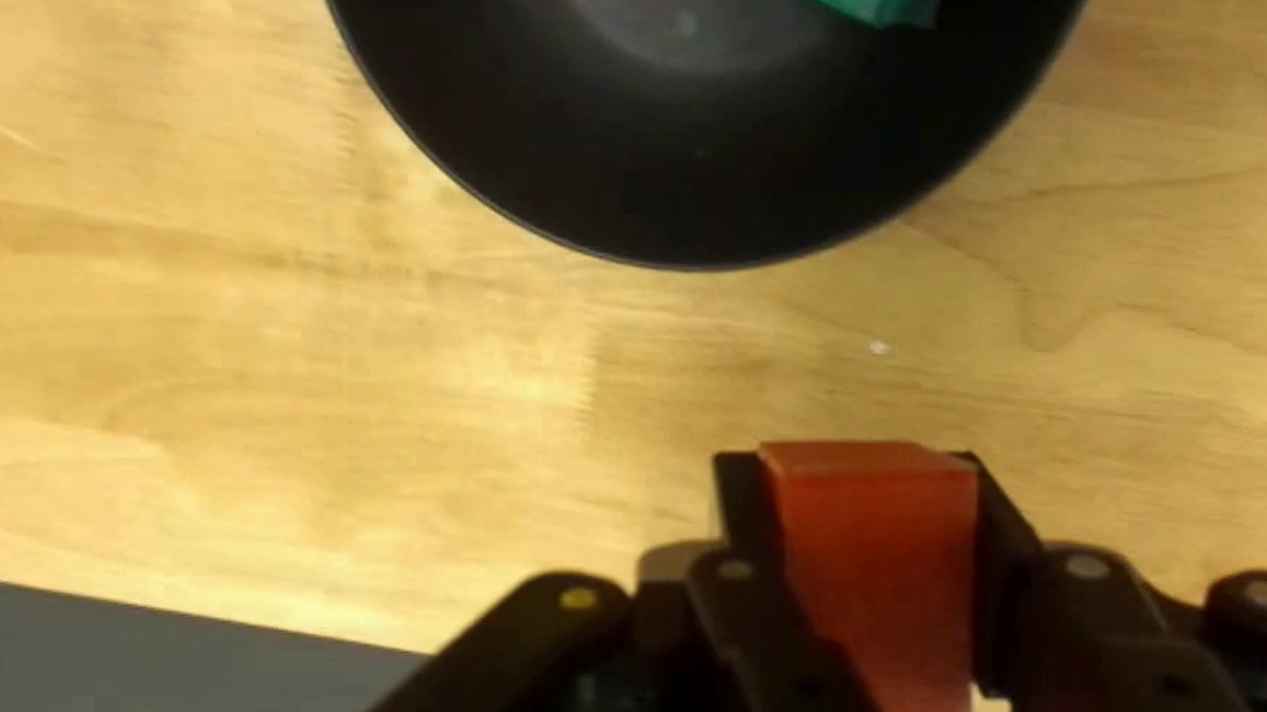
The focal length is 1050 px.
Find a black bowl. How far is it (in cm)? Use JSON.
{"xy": [683, 174], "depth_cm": 28.1}
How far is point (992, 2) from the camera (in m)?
0.246
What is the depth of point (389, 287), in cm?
33.0
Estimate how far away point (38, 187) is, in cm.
32.6
